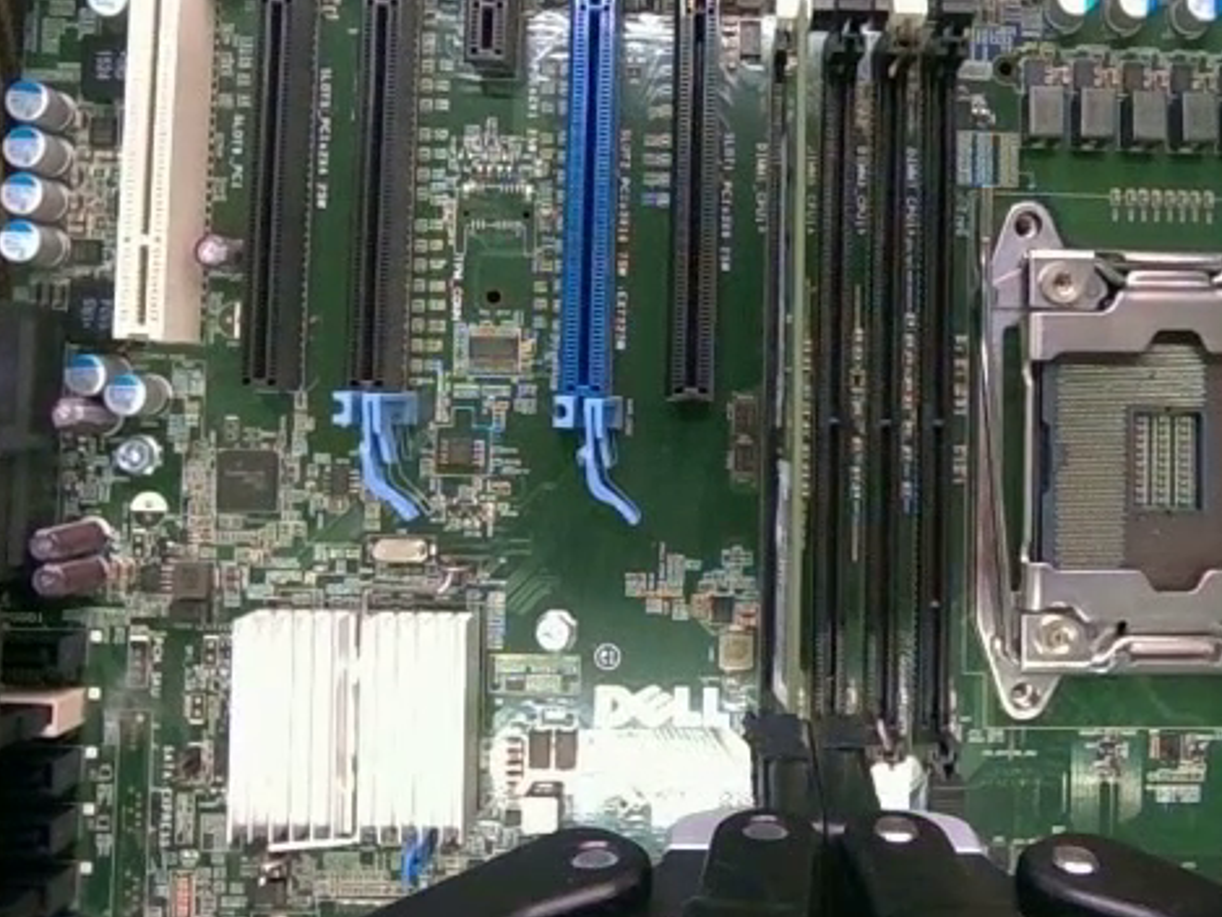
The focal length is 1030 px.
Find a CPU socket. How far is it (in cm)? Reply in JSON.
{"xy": [1168, 470], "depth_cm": 20.5}
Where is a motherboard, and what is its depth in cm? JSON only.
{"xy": [921, 235], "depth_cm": 20.7}
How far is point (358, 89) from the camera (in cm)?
20.1
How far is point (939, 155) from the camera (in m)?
0.207
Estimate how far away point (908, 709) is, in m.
0.201
